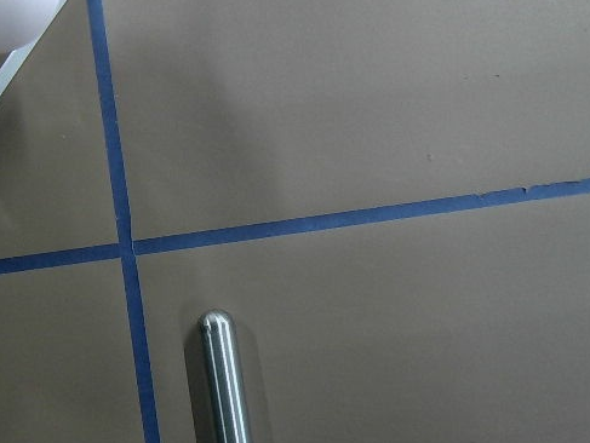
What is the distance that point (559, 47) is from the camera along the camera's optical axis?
37.8 cm

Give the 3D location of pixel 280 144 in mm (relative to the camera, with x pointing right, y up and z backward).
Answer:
(-10, 51, -373)

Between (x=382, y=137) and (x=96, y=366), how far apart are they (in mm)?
239

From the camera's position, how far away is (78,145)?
14.67 inches

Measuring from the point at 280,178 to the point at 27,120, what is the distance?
16.9cm

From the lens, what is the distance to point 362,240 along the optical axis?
1.212ft

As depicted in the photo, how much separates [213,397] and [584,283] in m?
0.252

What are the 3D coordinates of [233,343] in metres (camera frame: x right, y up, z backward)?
(-0.039, -0.076, -0.351)

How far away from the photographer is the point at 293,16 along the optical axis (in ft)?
1.241

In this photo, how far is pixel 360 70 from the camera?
0.376 meters

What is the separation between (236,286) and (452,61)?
0.207 m

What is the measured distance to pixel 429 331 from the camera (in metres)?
0.366

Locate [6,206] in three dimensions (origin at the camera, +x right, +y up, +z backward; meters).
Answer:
(-0.187, 0.010, -0.370)

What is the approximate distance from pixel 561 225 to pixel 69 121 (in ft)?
1.086

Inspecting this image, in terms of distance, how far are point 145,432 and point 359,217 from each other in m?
0.196

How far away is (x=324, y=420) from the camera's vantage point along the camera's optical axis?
36.2 cm

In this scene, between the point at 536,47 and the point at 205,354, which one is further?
the point at 536,47

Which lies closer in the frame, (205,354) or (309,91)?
(205,354)

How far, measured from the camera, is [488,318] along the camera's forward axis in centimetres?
36.6

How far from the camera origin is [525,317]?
0.366 metres
